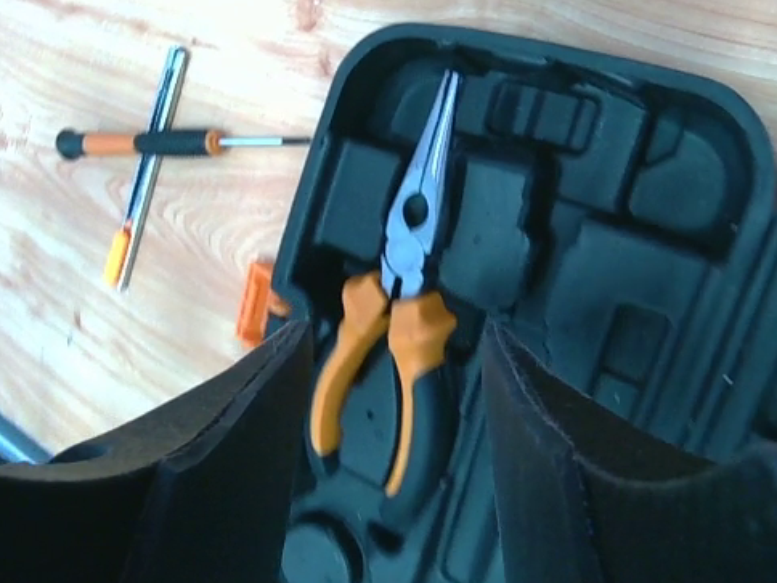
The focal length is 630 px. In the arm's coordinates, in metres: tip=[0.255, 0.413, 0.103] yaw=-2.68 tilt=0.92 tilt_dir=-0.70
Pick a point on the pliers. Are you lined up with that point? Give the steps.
Pliers: at (418, 323)
Spot straight below the gripper: (488, 311)
Gap right in the image ≈ -0.021 m
Gap up in the image ≈ -0.004 m
Image right, in the arm's axes = (cos(yaw), sin(yaw)) = (cos(-2.68), sin(-2.68)) = (-0.895, -0.445)
Image up, in the arm's axes = (-sin(yaw), cos(yaw)) = (0.445, -0.895)
Move = gap right * image right + gap up * image up = -0.021 * (-0.895, -0.445) + (-0.004) * (0.445, -0.895) = (0.017, 0.013) m
Goal = tip + move = (0.255, 0.413) + (0.017, 0.013) = (0.272, 0.426) m
Distance to move = sqrt(0.017^2 + 0.013^2) = 0.021 m
Lined up (within 0.02 m)? 0.021 >= 0.02, so no
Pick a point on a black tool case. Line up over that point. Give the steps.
Black tool case: at (617, 227)
Spot straight below the gripper: (488, 311)
Gap right in the image ≈ 0.039 m
Gap up in the image ≈ 0.027 m
Image right, in the arm's axes = (cos(yaw), sin(yaw)) = (cos(-2.68), sin(-2.68)) = (-0.895, -0.445)
Image up, in the arm's axes = (-sin(yaw), cos(yaw)) = (0.445, -0.895)
Move = gap right * image right + gap up * image up = 0.039 * (-0.895, -0.445) + 0.027 * (0.445, -0.895) = (-0.023, -0.042) m
Goal = tip + move = (0.255, 0.413) + (-0.023, -0.042) = (0.232, 0.371) m
Distance to move = sqrt((-0.023)^2 + (-0.042)^2) = 0.048 m
Lined up already (within 0.02 m)? 0.048 >= 0.02, so no
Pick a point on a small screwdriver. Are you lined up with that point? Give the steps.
Small screwdriver: at (76, 143)
Spot straight below the gripper: (488, 311)
Gap right in the image ≈ -0.218 m
Gap up in the image ≈ 0.067 m
Image right, in the arm's axes = (cos(yaw), sin(yaw)) = (cos(-2.68), sin(-2.68)) = (-0.895, -0.445)
Image up, in the arm's axes = (-sin(yaw), cos(yaw)) = (0.445, -0.895)
Move = gap right * image right + gap up * image up = -0.218 * (-0.895, -0.445) + 0.067 * (0.445, -0.895) = (0.225, 0.037) m
Goal = tip + move = (0.255, 0.413) + (0.225, 0.037) = (0.480, 0.450) m
Distance to move = sqrt(0.225^2 + 0.037^2) = 0.228 m
Lined up (within 0.02 m)? 0.228 >= 0.02, so no
